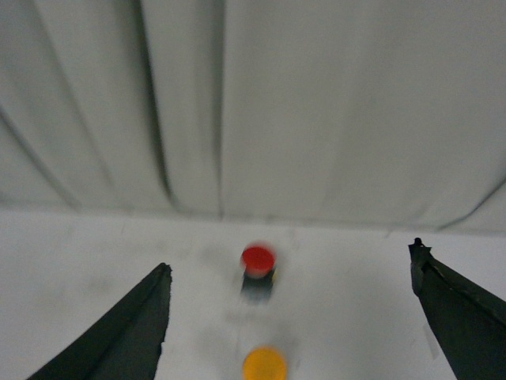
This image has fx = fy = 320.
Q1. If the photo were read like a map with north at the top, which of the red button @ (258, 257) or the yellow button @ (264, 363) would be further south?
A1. The yellow button.

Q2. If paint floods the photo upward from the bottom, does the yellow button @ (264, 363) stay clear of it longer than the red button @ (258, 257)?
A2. No.

